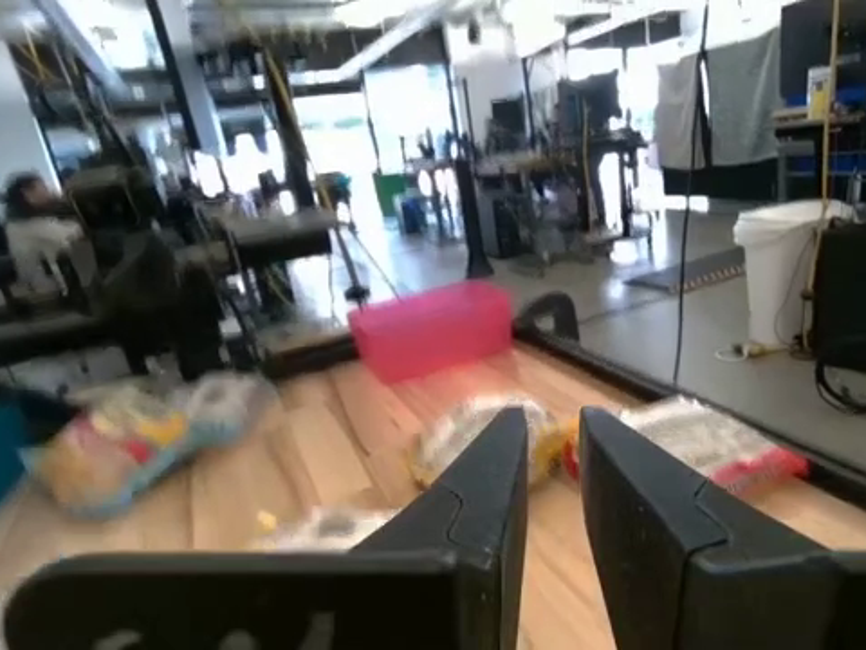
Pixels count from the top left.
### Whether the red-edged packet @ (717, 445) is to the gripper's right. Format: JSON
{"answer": true}

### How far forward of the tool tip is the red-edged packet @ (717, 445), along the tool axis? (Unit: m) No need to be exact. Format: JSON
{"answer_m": 0.26}

